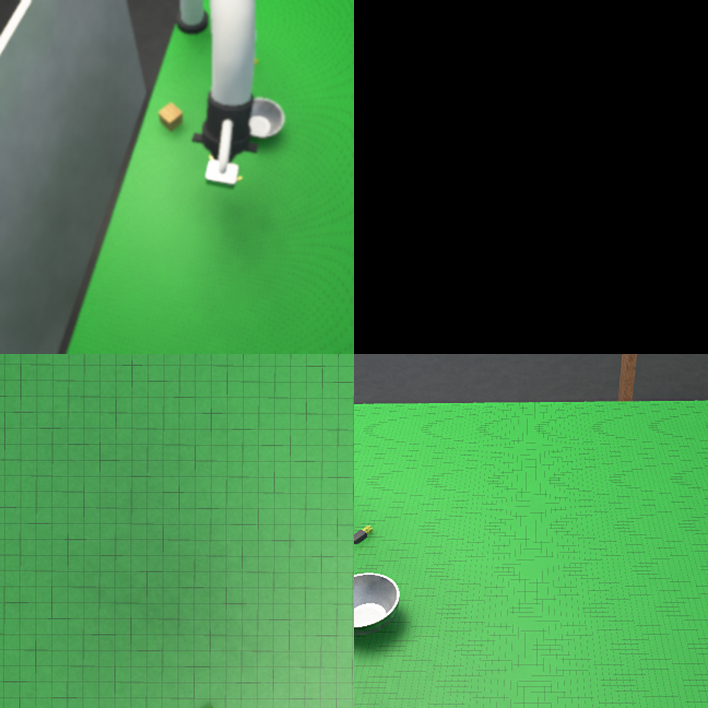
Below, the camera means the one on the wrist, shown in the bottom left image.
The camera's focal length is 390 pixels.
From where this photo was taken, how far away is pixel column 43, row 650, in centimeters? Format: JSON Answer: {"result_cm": 21.9}
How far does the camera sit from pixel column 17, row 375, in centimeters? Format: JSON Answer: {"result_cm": 23.0}
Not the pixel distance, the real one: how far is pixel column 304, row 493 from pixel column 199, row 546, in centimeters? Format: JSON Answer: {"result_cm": 6.2}
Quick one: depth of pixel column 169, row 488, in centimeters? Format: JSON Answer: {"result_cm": 21.3}
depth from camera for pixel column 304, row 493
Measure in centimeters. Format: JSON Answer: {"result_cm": 20.1}
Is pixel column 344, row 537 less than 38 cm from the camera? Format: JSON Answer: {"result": true}
